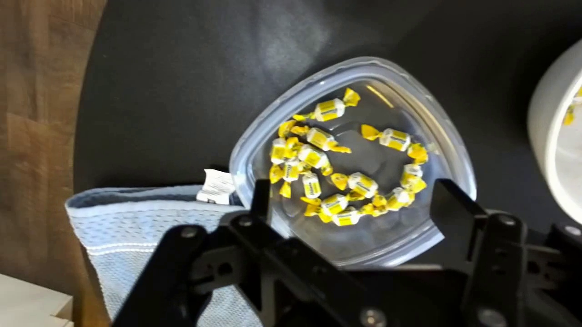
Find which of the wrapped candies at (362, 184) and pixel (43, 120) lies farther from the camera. pixel (43, 120)
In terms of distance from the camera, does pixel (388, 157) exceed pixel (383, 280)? yes
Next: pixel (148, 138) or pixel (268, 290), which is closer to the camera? Should be pixel (268, 290).
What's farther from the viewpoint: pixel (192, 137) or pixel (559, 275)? My answer is pixel (192, 137).
